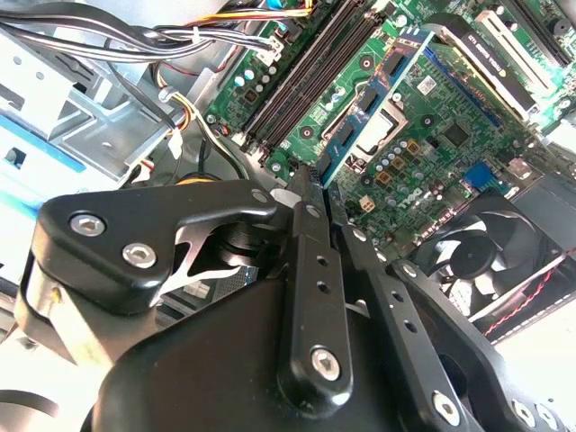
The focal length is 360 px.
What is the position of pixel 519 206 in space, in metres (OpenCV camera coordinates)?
(0.190, -0.005, 0.289)

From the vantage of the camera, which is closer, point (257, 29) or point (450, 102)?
point (257, 29)

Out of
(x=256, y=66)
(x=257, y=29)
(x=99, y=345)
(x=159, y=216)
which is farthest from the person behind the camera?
(x=256, y=66)

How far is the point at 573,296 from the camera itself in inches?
8.23

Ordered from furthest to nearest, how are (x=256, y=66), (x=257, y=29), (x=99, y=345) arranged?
(x=256, y=66), (x=257, y=29), (x=99, y=345)

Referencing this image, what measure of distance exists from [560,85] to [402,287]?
0.992 ft

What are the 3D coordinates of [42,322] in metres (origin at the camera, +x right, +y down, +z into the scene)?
(-0.057, 0.026, 0.082)

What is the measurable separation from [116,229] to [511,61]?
1.039 feet

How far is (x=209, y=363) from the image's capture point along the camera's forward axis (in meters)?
0.064

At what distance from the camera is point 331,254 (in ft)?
0.332

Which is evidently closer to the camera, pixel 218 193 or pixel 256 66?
pixel 218 193

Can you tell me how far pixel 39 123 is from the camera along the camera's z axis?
167mm

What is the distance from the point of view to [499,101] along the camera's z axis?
23.5 cm

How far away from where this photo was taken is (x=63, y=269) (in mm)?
71

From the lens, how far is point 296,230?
11.2 centimetres

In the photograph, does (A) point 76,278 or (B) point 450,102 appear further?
(B) point 450,102

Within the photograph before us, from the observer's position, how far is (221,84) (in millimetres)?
306

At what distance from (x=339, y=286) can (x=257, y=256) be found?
0.115 ft

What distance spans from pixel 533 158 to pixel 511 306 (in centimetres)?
14.3

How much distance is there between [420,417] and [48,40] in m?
0.238

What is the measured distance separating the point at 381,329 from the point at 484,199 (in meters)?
0.245

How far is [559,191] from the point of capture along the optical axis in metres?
0.271

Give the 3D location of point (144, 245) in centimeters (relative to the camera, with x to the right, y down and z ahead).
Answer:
(-3.1, 0.7, 7.7)
